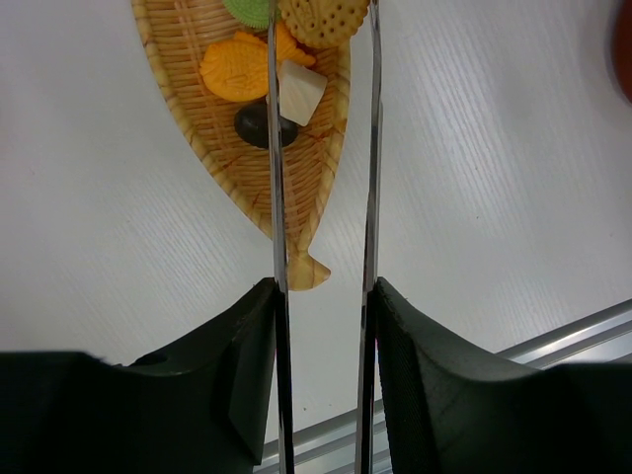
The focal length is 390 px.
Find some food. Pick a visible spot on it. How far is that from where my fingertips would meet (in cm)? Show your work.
Where the fingertips would meet: pixel (323, 287), depth ≈ 14.9 cm
Food: pixel (321, 24), depth ≈ 19.8 cm
Ahead = object depth − fingertip depth = 19.8 − 14.9 = 4.9 cm
Right of the fingertips ≈ -0.1 cm
Down from the fingertips ≈ -12.9 cm
Distance = √(ahead² + right² + down²) = √(4.9² + (-0.1)² + (-12.9)²) = 13.8 cm
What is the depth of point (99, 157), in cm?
24.9
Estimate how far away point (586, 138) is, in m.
0.252
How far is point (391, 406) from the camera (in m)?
0.104
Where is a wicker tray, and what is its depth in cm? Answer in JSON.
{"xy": [176, 29], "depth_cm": 20.9}
